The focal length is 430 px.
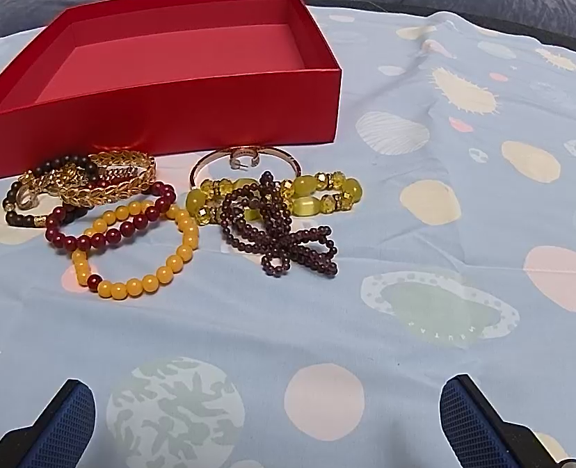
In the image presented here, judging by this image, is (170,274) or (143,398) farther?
(170,274)

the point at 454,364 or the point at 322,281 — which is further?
the point at 322,281

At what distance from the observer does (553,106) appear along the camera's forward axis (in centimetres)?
33.1

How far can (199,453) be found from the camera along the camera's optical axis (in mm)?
134

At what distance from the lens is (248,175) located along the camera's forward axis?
24.3 centimetres

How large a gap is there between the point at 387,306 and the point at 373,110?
6.40 inches

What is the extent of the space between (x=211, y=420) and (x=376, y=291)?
0.291ft

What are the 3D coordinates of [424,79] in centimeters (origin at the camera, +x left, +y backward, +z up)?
(-11.0, -32.2, 12.5)

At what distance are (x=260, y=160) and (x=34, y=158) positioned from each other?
146 mm

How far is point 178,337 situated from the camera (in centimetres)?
16.7

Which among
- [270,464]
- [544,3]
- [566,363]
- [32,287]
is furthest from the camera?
[544,3]

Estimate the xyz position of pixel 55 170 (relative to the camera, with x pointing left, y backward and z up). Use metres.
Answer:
(0.143, -0.238, 0.042)

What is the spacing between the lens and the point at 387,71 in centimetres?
35.1

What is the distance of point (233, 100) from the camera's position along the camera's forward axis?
9.26 inches

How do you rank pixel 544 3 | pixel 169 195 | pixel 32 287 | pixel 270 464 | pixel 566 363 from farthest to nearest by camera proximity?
pixel 544 3
pixel 169 195
pixel 32 287
pixel 566 363
pixel 270 464

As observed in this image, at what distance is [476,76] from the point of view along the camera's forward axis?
0.360m

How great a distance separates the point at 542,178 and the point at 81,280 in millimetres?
281

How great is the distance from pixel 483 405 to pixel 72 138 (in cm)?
25.1

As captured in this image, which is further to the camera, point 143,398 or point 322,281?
point 322,281

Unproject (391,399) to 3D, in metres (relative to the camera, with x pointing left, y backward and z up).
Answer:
(-0.039, -0.150, -0.061)

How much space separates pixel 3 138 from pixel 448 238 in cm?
26.6

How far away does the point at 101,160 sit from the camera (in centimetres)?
23.9

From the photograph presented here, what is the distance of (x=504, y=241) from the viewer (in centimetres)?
20.9
